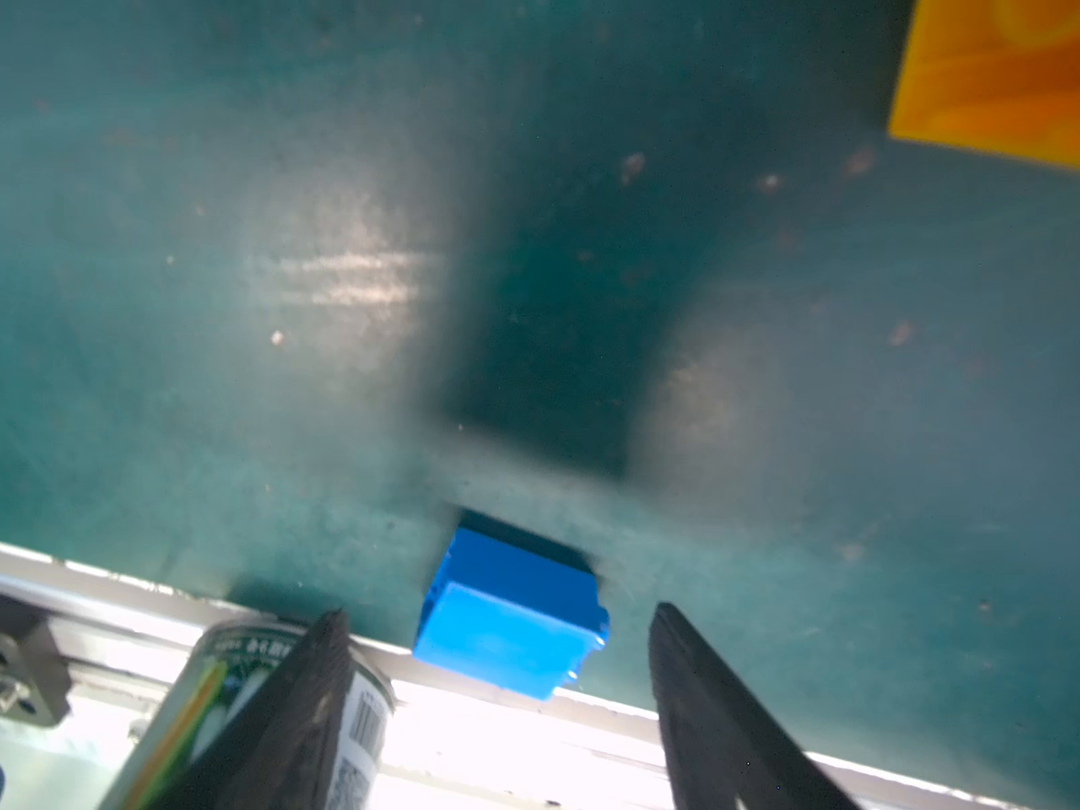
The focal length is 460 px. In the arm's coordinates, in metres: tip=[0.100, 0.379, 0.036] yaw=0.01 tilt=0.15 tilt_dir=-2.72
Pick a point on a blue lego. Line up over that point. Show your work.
Blue lego: at (514, 622)
Going straight down, the gripper lands at: (490, 572)
Gap right in the image ~ 0.006 m
Gap up in the image ~ -0.011 m
Image right, in the arm's axes = (cos(yaw), sin(yaw)) = (cos(0.01), sin(0.01)) = (1.000, 0.010)
Image up, in the arm's axes = (-sin(yaw), cos(yaw)) = (-0.010, 1.000)
Move = gap right * image right + gap up * image up = 0.006 * (1.000, 0.010) + (-0.011) * (-0.010, 1.000) = (0.006, -0.011) m
Target = tip + move = (0.100, 0.379) + (0.006, -0.011) = (0.106, 0.368) m
Distance to move = sqrt(0.006**2 + (-0.011)**2) = 0.013 m
Already lined up (within 0.02 m)? 0.013 < 0.02, so yes
